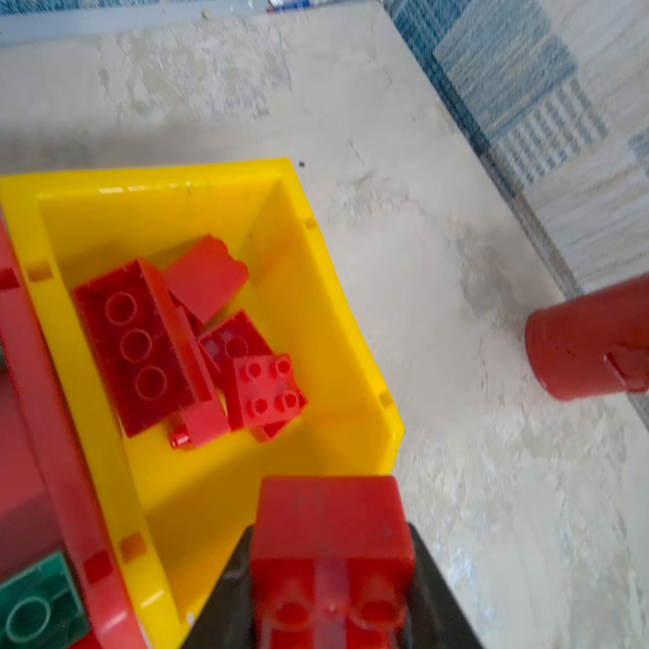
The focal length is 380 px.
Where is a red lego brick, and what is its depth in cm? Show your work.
Position in the image: (207, 276)
Endpoints: (183, 255), (228, 301)
Span in the image = sqrt((228 - 183)^2 + (301 - 255)^2) = 64 px
True span: about 3.2 cm
Depth = focal length * true span / span in the image = 380 * 3.2 / 64 = 19.0 cm
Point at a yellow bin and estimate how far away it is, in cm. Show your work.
Position in the image: (91, 220)
Endpoints: (74, 423), (358, 330)
Span in the image = sqrt((358 - 74)^2 + (423 - 330)^2) = 299 px
True span: about 11.6 cm
Depth = focal length * true span / span in the image = 380 * 11.6 / 299 = 14.7 cm
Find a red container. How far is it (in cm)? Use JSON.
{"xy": [607, 344], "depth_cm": 31.1}
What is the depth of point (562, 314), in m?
0.354
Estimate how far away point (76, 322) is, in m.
0.127
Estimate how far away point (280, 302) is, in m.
0.219
